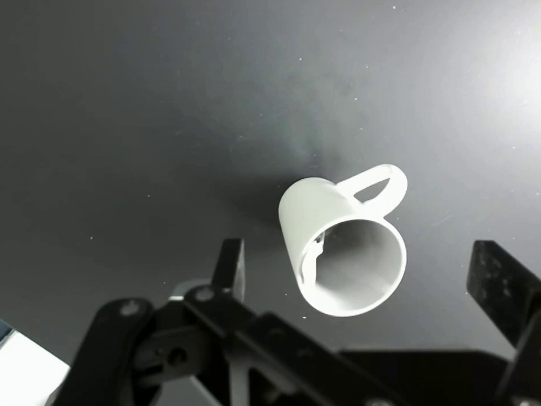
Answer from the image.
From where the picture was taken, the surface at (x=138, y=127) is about 38.2 cm away.
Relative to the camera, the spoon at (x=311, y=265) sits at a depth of 31.8 cm.
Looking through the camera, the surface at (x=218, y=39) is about 36.7 cm away.
